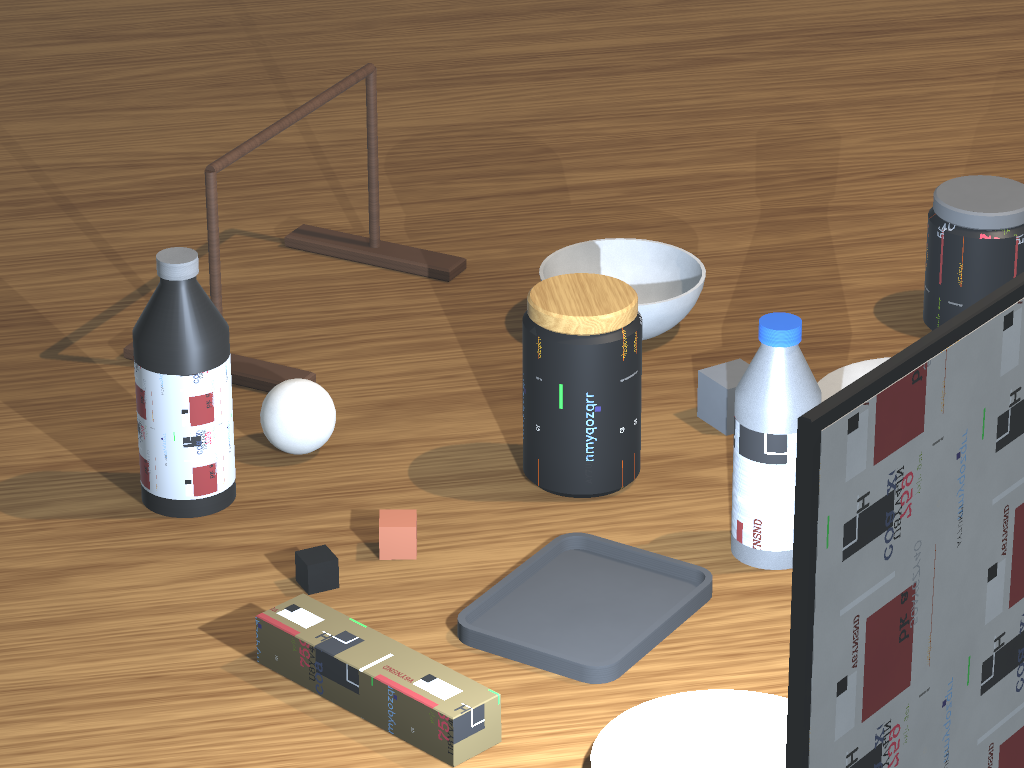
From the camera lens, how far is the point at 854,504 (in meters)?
1.76

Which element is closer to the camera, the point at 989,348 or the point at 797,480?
the point at 797,480

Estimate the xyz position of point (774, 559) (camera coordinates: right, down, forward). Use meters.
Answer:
(0.186, 0.124, 2.505)

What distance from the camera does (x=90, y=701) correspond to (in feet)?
7.71

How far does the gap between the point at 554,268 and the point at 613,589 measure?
0.47 meters

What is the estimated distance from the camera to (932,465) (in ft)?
5.97

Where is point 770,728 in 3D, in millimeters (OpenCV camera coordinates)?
(168, 224, 2300)

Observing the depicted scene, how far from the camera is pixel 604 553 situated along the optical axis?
2522 millimetres

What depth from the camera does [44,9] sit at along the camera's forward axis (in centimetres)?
355.9

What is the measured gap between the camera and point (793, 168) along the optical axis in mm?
3176

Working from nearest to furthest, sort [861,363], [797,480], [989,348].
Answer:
[797,480] < [989,348] < [861,363]

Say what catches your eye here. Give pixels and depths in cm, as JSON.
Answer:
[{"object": "bottle", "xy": [769, 444], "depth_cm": 246.6}]

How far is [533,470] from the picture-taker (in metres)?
2.61

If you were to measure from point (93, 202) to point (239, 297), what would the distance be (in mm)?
247

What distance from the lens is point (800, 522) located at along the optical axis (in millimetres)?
1731

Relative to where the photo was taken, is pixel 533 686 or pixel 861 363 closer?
pixel 533 686

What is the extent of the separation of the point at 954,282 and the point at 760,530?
1.344 feet

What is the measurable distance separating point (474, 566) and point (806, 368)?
0.28 meters
